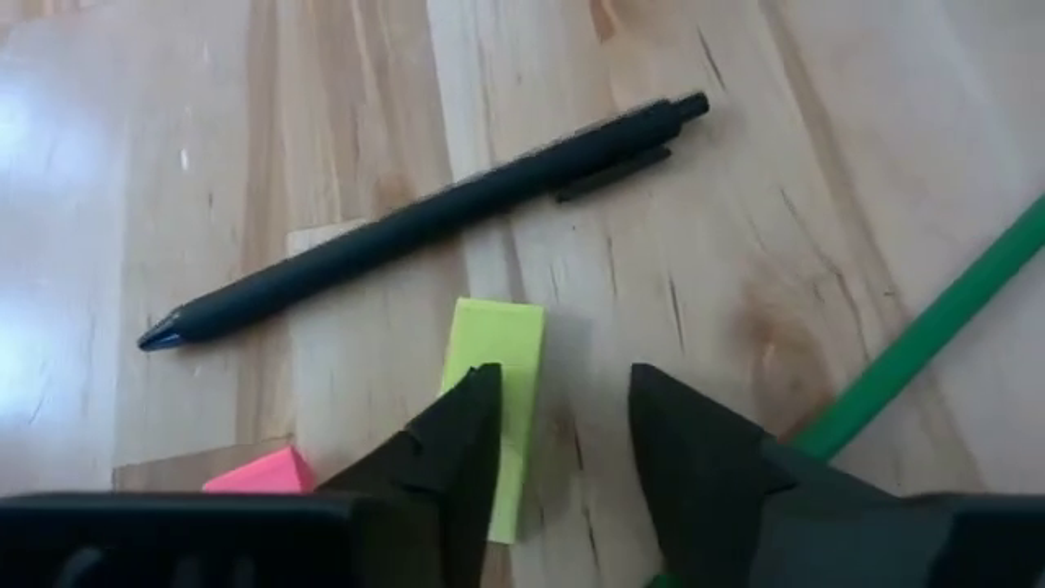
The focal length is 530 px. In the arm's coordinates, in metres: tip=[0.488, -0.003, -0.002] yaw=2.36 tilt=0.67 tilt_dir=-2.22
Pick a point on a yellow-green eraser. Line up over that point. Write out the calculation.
Yellow-green eraser: at (505, 335)
Spot straight below the gripper: (575, 396)
Error right in the picture ≈ -0.015 m
Error up in the picture ≈ 0.012 m
Picture right, in the arm's axes = (cos(yaw), sin(yaw)) = (cos(2.36), sin(2.36)) = (-0.710, 0.704)
Picture up, in the arm's axes = (-sin(yaw), cos(yaw)) = (-0.704, -0.710)
Move = error right × picture right + error up × picture up = -0.015 × (-0.710, 0.704) + 0.012 × (-0.704, -0.710) = (0.002, -0.019) m
New position = tip + move = (0.488, -0.003) + (0.002, -0.019) = (0.490, -0.022) m
Distance to move = √(0.002² + (-0.019)²) = 0.019 m
Lined up before the move (within 0.02 m)? 0.019 < 0.02, so yes
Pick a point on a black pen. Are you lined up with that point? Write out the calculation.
Black pen: at (428, 213)
Spot straight below the gripper: (575, 396)
Error right in the picture ≈ -0.033 m
Error up in the picture ≈ 0.042 m
Picture right, in the arm's axes = (cos(yaw), sin(yaw)) = (cos(2.36), sin(2.36)) = (-0.710, 0.704)
Picture up, in the arm's axes = (-sin(yaw), cos(yaw)) = (-0.704, -0.710)
Move = error right × picture right + error up × picture up = -0.033 × (-0.710, 0.704) + 0.042 × (-0.704, -0.710) = (-0.006, -0.053) m
New position = tip + move = (0.488, -0.003) + (-0.006, -0.053) = (0.482, -0.056) m
Distance to move = √((-0.006)² + (-0.053)²) = 0.053 m
Lined up (within 0.02 m)? 0.053 ≥ 0.02, so no
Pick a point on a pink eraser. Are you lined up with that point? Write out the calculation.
Pink eraser: at (262, 476)
Spot straight below the gripper: (575, 396)
Error right in the picture ≈ -0.067 m
Error up in the picture ≈ -0.016 m
Picture right, in the arm's axes = (cos(yaw), sin(yaw)) = (cos(2.36), sin(2.36)) = (-0.710, 0.704)
Picture up, in the arm's axes = (-sin(yaw), cos(yaw)) = (-0.704, -0.710)
Move = error right × picture right + error up × picture up = -0.067 × (-0.710, 0.704) + (-0.016) × (-0.704, -0.710) = (0.059, -0.036) m
New position = tip + move = (0.488, -0.003) + (0.059, -0.036) = (0.547, -0.039) m
Distance to move = √(0.059² + (-0.036)²) = 0.069 m
Lined up (within 0.02 m)? 0.069 ≥ 0.02, so no
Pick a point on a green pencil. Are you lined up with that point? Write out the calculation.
Green pencil: at (936, 332)
Spot straight below the gripper: (575, 396)
Error right in the picture ≈ 0.076 m
Error up in the picture ≈ 0.012 m
Picture right, in the arm's axes = (cos(yaw), sin(yaw)) = (cos(2.36), sin(2.36)) = (-0.710, 0.704)
Picture up, in the arm's axes = (-sin(yaw), cos(yaw)) = (-0.704, -0.710)
Move = error right × picture right + error up × picture up = 0.076 × (-0.710, 0.704) + 0.012 × (-0.704, -0.710) = (-0.062, 0.045) m
New position = tip + move = (0.488, -0.003) + (-0.062, 0.045) = (0.426, 0.042) m
Distance to move = √((-0.062)² + 0.045²) = 0.077 m
Lined up (within 0.02 m)? 0.077 ≥ 0.02, so no
